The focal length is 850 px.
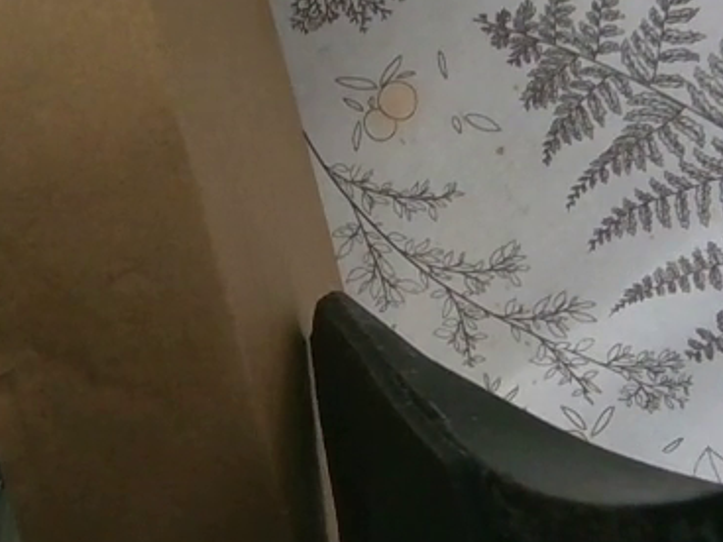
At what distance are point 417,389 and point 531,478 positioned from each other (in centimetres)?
2.7

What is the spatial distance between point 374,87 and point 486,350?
7.7 cm

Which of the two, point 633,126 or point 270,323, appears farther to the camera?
point 633,126

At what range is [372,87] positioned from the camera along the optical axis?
0.22 meters

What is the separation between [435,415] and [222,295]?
0.085 ft

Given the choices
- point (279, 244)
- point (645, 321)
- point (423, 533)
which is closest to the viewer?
point (423, 533)

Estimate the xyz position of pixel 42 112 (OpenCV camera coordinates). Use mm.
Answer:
(-34, -17, 85)

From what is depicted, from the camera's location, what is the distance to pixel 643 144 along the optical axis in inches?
8.90

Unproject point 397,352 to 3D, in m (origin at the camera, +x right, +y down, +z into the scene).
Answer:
(0.004, 0.010, 0.114)

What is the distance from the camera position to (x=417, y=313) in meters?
0.24

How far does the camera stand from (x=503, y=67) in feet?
0.72

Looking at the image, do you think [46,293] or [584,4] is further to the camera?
[584,4]

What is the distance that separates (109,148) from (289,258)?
0.06 m

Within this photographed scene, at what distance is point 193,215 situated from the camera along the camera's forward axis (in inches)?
3.61

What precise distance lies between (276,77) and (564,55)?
0.07 metres

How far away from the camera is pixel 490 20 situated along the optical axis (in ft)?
0.71

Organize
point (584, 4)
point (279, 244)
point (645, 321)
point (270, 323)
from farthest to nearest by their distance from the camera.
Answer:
point (645, 321)
point (584, 4)
point (279, 244)
point (270, 323)

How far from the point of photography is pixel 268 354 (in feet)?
0.36

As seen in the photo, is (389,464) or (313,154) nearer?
(389,464)

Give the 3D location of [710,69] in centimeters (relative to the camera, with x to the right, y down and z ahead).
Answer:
(8.2, -4.9, 22.1)

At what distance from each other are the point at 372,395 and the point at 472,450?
0.081ft

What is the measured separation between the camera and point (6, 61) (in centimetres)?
8.3

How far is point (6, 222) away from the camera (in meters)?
0.09
